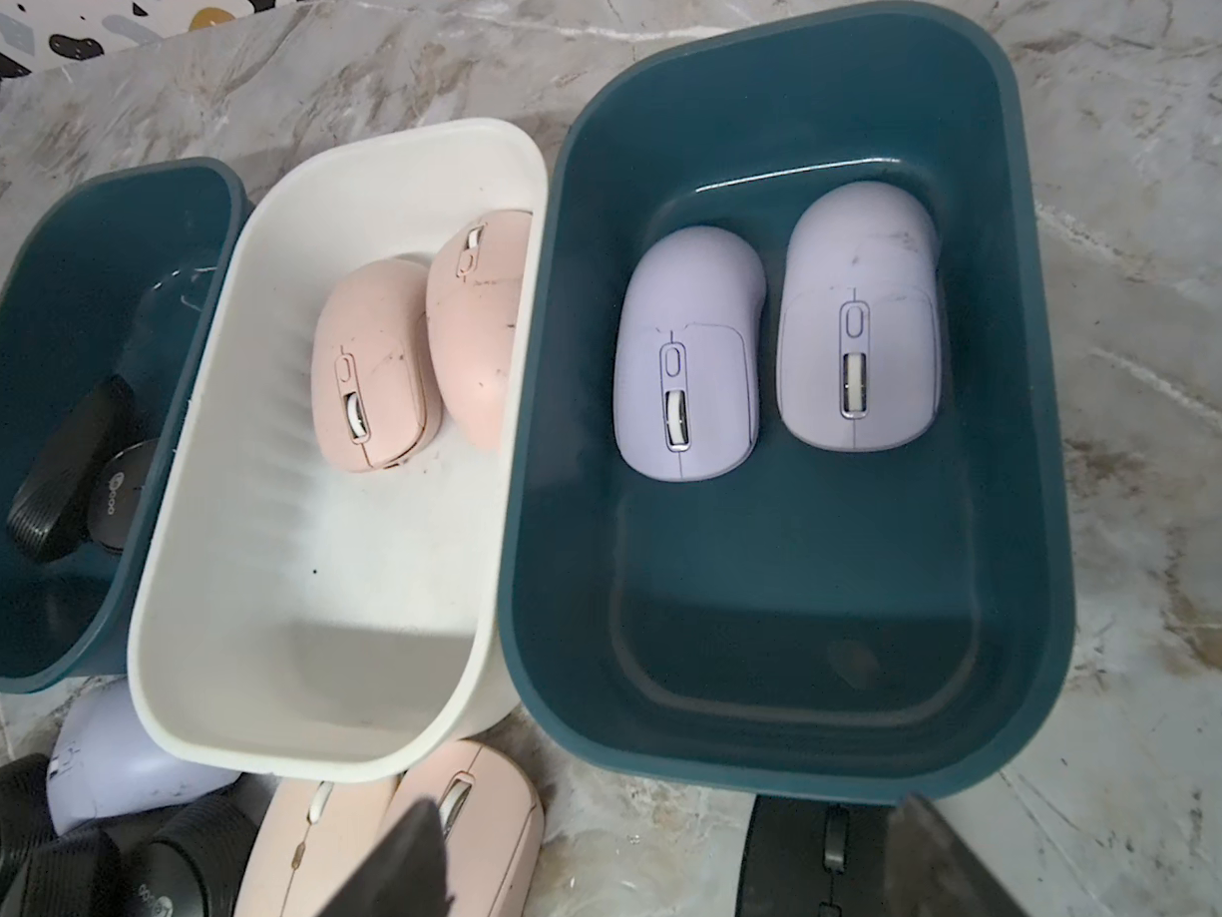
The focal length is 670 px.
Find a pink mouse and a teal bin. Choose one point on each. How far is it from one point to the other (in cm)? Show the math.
Pink mouse: at (474, 292), depth ≈ 29.0 cm
Teal bin: at (799, 625), depth ≈ 24.3 cm
Gap in the image plane ≈ 17.9 cm
Depth gap = 29.0 - 24.3 = 4.7 cm
Total distance = √(gap in the image plane² + depth gap²) = √(17.9² + 4.7²) = 18.5 cm
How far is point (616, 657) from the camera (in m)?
0.255
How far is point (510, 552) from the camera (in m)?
0.216
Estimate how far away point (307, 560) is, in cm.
32.3
